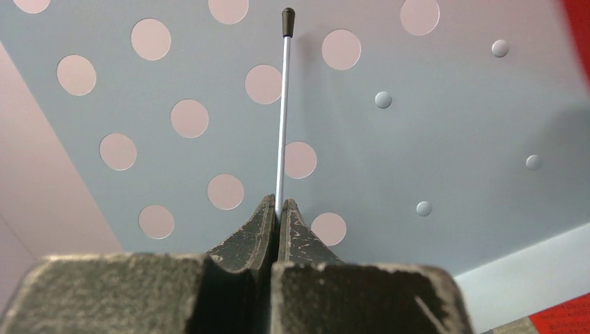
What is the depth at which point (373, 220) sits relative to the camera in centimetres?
17.2

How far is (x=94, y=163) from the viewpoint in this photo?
16.3 centimetres

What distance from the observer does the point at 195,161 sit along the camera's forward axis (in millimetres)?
164

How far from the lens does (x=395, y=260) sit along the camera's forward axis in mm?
176

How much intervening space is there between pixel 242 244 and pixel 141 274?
0.056 m

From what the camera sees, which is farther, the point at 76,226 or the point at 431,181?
the point at 76,226

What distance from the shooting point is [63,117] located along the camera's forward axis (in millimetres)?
158

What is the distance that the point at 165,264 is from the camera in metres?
0.034

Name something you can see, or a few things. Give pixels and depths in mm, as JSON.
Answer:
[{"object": "music stand", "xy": [431, 138], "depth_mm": 164}]

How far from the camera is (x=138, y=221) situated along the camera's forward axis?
170 mm

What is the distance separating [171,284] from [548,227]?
21.4cm

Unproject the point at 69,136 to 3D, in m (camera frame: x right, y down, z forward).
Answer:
(-0.121, -0.017, 0.160)

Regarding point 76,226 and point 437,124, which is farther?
point 76,226

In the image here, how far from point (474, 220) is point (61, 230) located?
2.015 ft

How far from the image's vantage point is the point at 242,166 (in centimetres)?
16.5

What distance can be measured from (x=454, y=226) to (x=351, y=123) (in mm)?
85

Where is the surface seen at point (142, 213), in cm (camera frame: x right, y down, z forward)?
(-8.6, 2.5, 16.9)
